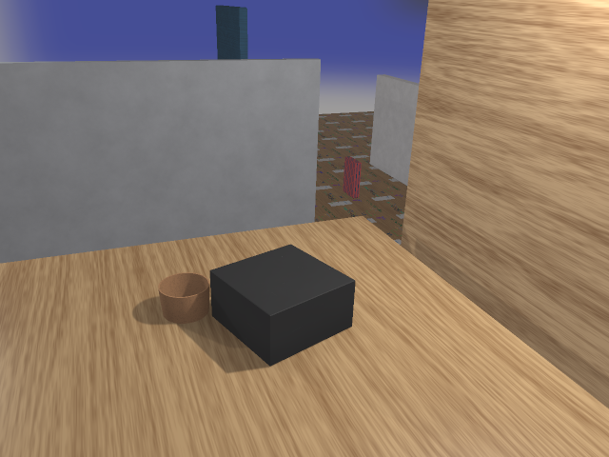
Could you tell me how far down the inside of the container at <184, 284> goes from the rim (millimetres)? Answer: 40
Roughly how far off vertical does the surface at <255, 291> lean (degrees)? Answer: 90
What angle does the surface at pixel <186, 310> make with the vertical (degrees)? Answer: 4
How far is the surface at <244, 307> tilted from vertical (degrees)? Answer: 0
